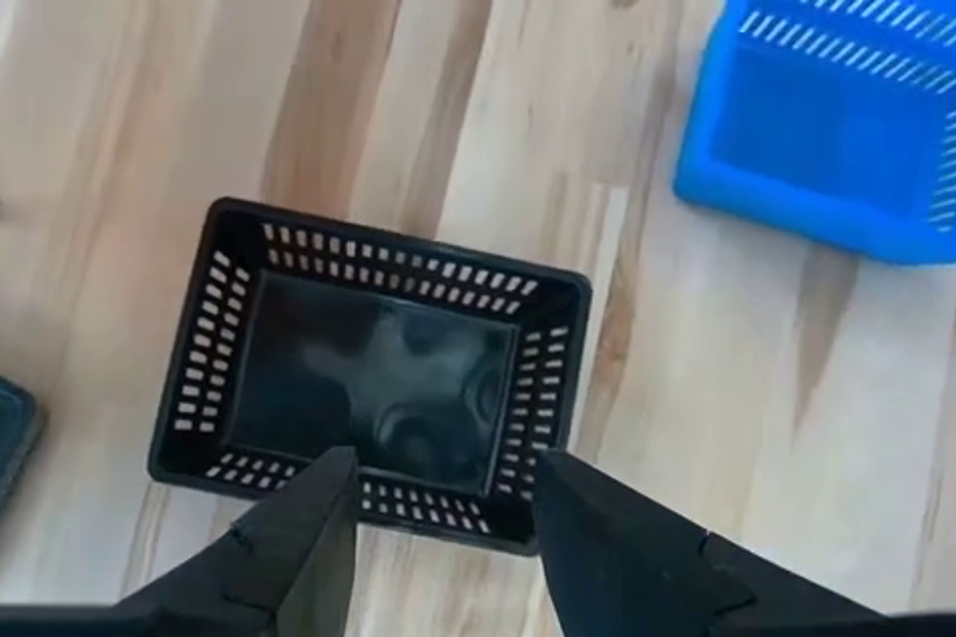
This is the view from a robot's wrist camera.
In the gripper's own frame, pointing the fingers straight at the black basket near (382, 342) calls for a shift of 18 mm to the left and 39 mm down.
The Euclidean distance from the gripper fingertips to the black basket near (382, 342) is 204 mm.
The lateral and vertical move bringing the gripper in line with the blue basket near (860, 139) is 228 mm to the right and 53 mm up.
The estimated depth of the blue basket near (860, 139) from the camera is 333 mm.
